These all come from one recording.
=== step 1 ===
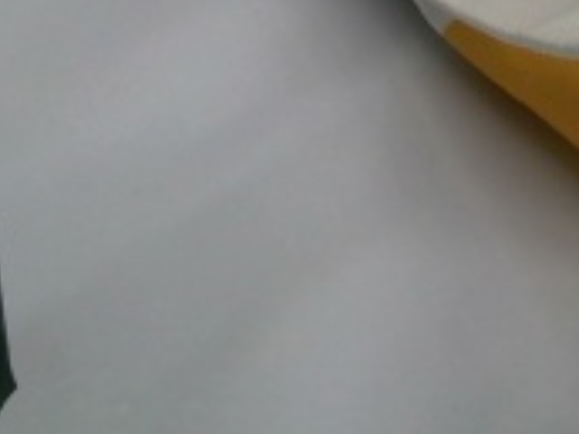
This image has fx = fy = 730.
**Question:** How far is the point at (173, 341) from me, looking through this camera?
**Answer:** 172 millimetres

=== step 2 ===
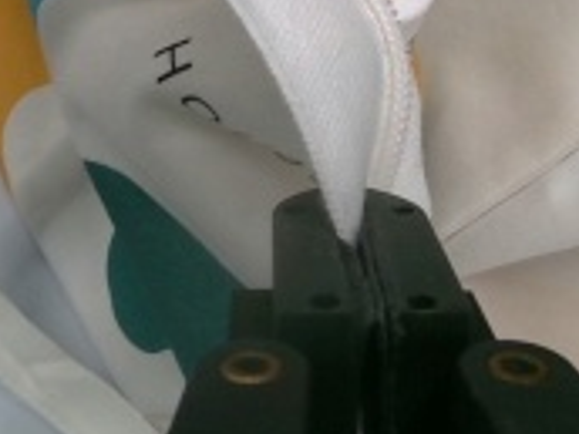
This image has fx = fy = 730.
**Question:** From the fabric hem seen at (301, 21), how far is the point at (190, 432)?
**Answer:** 53 millimetres

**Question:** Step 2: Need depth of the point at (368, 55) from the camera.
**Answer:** 107 millimetres

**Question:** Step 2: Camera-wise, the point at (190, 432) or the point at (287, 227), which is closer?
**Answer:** the point at (190, 432)

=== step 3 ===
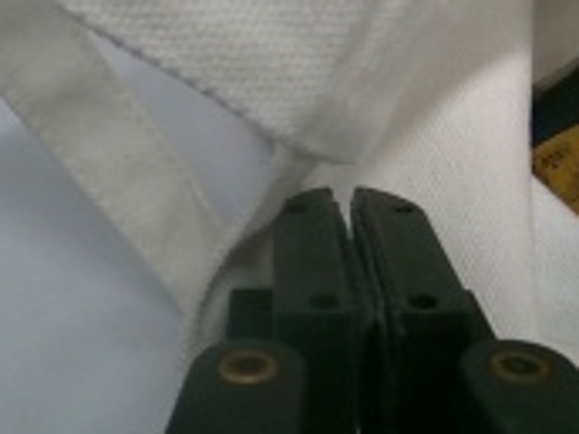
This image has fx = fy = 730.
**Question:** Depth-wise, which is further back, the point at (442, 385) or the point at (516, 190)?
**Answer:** the point at (516, 190)

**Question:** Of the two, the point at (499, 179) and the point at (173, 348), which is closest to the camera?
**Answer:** the point at (499, 179)

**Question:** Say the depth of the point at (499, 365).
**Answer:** 73 millimetres

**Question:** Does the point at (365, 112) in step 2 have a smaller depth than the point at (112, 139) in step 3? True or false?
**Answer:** true

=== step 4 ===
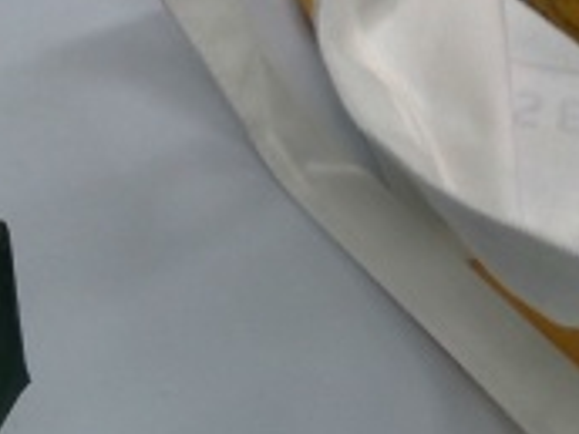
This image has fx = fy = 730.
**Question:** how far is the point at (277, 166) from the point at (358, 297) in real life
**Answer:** 51 millimetres

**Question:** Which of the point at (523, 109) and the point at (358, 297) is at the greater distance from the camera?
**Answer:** the point at (358, 297)

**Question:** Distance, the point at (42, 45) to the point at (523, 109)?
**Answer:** 161 millimetres

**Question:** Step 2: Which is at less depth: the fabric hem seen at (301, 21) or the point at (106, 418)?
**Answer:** the fabric hem seen at (301, 21)

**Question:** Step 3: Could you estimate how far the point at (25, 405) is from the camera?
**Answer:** 174 millimetres

